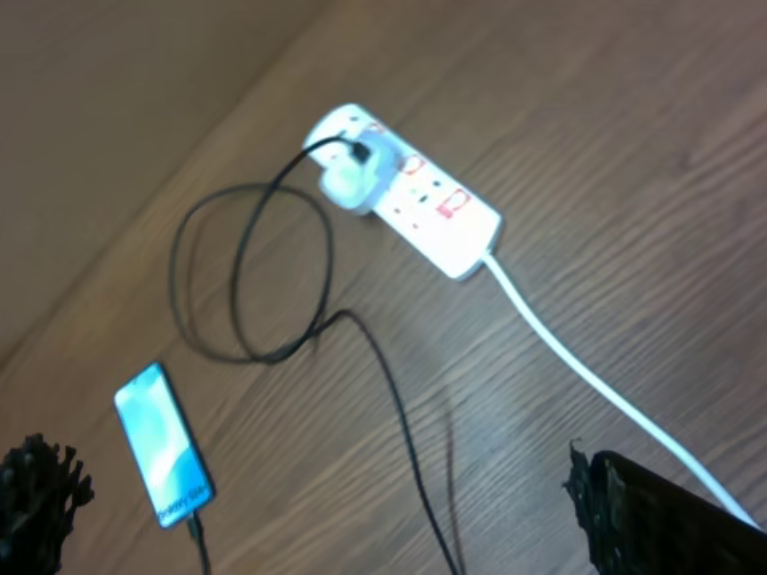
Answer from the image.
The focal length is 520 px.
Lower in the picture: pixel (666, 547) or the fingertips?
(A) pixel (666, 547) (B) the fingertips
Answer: A
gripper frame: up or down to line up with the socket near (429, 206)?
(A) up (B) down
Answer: B
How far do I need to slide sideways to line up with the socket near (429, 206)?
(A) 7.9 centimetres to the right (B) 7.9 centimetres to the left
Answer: A
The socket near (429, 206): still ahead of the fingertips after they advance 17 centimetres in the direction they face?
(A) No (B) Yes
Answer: B
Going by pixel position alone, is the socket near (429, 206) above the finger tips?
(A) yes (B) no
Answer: A
